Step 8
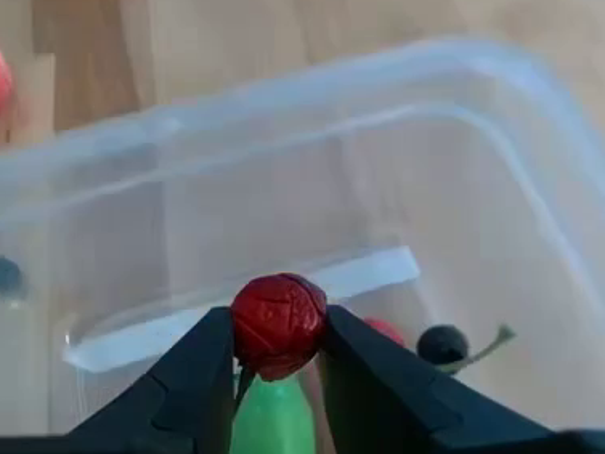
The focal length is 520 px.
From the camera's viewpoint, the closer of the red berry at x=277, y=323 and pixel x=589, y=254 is the red berry at x=277, y=323.
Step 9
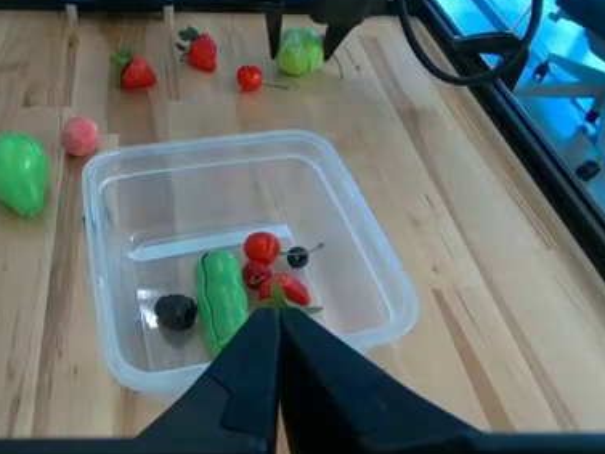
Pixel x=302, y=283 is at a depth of 14.5 in.
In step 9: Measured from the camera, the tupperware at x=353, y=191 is 13.9 in away.
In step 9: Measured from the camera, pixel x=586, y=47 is 98.9 in away.
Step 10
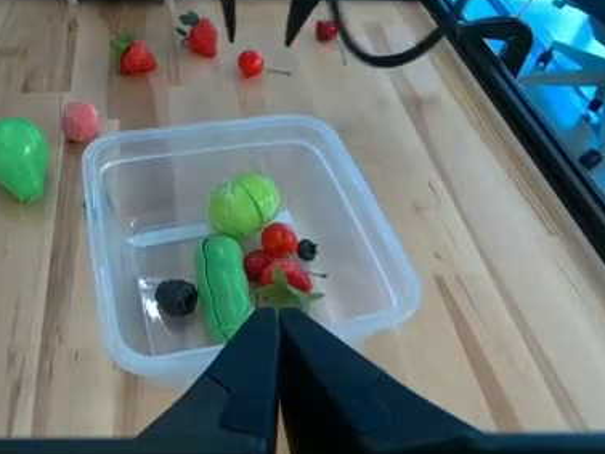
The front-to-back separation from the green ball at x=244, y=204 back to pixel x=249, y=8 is 9.6 in.
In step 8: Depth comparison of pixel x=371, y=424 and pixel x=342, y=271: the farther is pixel x=342, y=271.
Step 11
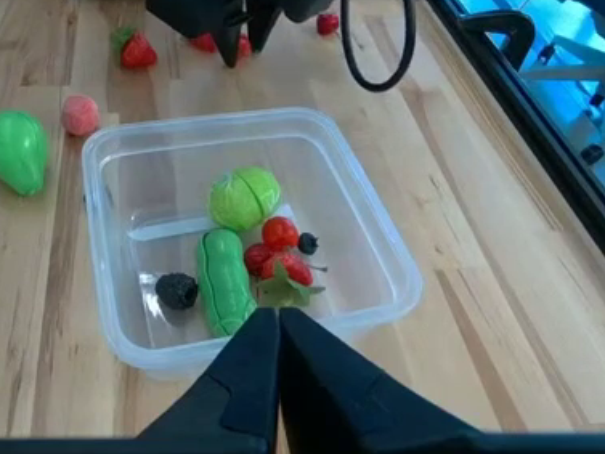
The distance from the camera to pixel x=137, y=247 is 13.8 in.
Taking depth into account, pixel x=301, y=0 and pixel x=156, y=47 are 6.5 in apart.
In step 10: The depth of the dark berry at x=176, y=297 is 12.4 in.
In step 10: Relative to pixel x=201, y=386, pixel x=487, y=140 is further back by 17.4 in.
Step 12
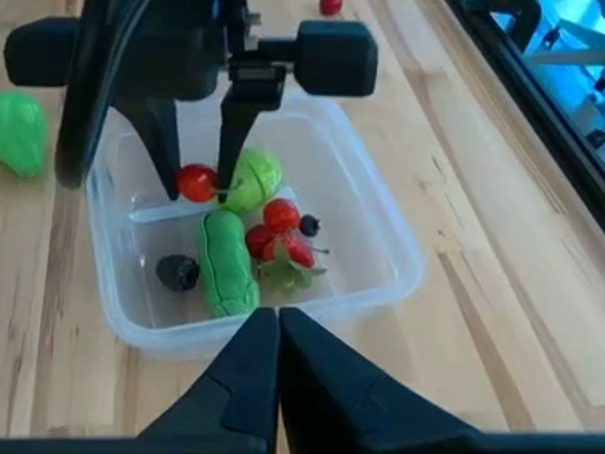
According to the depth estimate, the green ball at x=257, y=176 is 13.9 in from the camera.
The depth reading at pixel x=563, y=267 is 16.0 in.
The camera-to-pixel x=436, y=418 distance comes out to 2.6 in.
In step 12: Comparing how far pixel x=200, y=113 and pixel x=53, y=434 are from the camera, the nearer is pixel x=53, y=434.
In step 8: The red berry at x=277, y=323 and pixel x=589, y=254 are 3.3 in apart.
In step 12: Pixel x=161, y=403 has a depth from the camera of 11.1 in.
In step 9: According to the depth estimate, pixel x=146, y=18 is 22.8 in from the camera.
